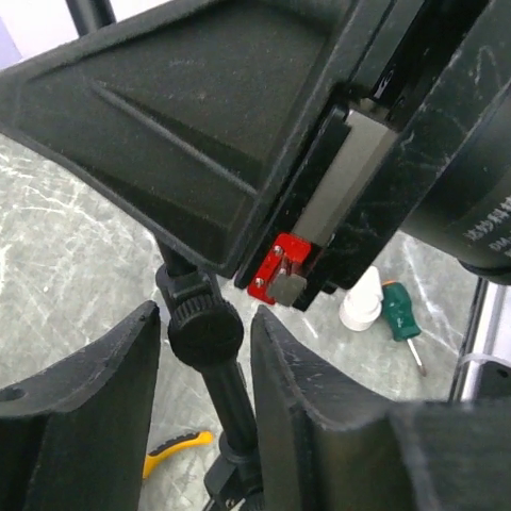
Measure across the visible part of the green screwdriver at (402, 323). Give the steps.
Physical size ≈ 8.3 cm
Opposite edges: (389, 281), (414, 358)
Apparent size = √((414 - 389)² + (358 - 281)²) = 81 px
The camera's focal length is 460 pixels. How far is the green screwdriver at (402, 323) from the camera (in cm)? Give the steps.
Distance from the camera = focal length · physical size / apparent size = 460 · 8.3 / 81 = 47.1 cm
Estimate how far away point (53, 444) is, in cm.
5.6
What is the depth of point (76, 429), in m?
0.065
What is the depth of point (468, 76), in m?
0.075
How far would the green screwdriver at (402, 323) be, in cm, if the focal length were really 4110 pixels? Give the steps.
Distance from the camera = focal length · physical size / apparent size = 4110 · 8.3 / 81 = 421.1 cm
